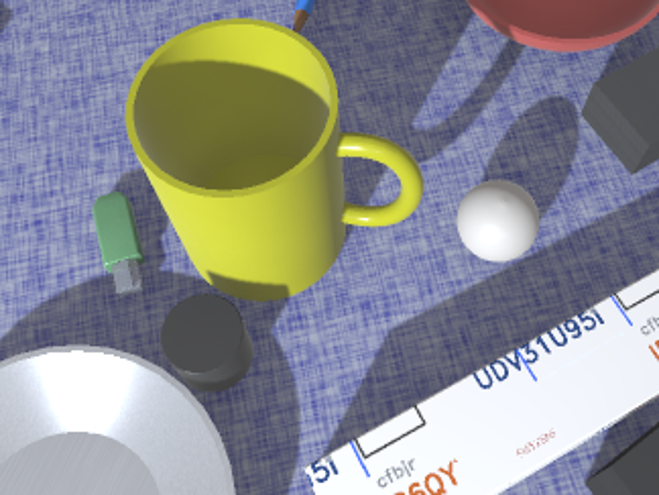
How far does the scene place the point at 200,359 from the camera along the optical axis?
1.192ft

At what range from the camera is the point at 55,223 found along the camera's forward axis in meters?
0.430

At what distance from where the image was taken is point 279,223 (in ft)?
1.089

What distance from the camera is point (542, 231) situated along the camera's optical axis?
0.415m

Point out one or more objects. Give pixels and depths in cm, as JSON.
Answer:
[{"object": "box", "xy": [527, 410], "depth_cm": 34.5}, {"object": "ball", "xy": [497, 221], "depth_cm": 37.7}]

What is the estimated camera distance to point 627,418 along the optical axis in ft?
1.239

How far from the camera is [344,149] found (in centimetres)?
32.9

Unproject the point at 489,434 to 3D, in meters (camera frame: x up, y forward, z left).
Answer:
(-0.076, 0.342, -0.066)

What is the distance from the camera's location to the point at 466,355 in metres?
0.393

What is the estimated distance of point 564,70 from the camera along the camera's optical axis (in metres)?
0.452
